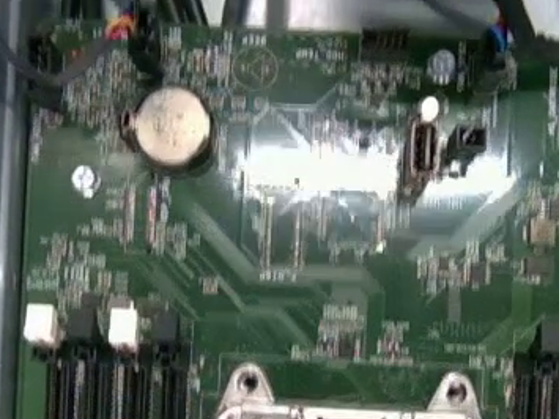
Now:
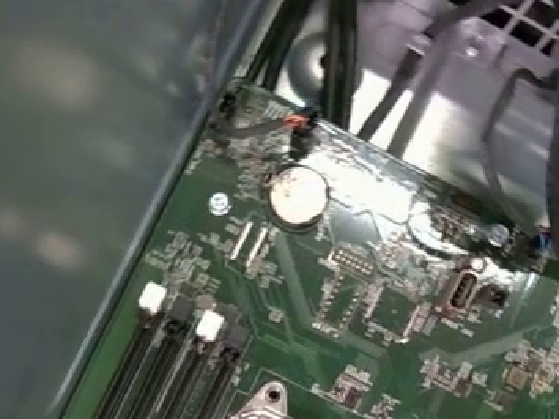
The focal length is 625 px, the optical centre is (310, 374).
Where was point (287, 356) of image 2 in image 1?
[245, 328]
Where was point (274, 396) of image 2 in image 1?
[250, 382]
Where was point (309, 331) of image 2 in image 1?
[259, 286]
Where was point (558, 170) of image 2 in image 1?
out of view
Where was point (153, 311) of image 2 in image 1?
[50, 339]
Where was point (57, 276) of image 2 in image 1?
out of view
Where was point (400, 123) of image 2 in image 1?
out of view
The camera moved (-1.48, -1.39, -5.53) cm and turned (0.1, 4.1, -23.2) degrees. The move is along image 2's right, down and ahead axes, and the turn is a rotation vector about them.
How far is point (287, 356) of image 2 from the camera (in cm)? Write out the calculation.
Same point in image 1: (245, 328)
Lens distortion: small
Corrected for the turn = (245, 328) rotated by (-0.1, -4.1, 23.2) degrees = (224, 298)
Disparity in x = 224 − 287 = -63 px
Pixels from centre = 224 − 310 = -86 px
Depth = (focal length × move right − pixels from centre × move ahead) ÷ disparity = (625 × (-1.48) − (-86) × (-5.53)) ÷ (-63) = (-925 − 475.58) ÷ (-63) = -1400.58 ÷ (-63) = 22.2 cm
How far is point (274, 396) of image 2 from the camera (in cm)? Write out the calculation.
Same point in image 1: (250, 382)
Lens distortion: small
Corrected for the turn = (250, 382) rotated by (-0.1, -4.1, 23.2) degrees = (207, 350)
Disparity in x = 207 − 274 = -67 px
Pixels from centre = 207 − 310 = -103 px
Depth = (focal length × move right − pixels from centre × move ahead) ÷ disparity = (625 × (-1.48) − (-103) × (-5.53)) ÷ (-67) = (-925 − 569.59) ÷ (-67) = -1494.59 ÷ (-67) = 22.3 cm
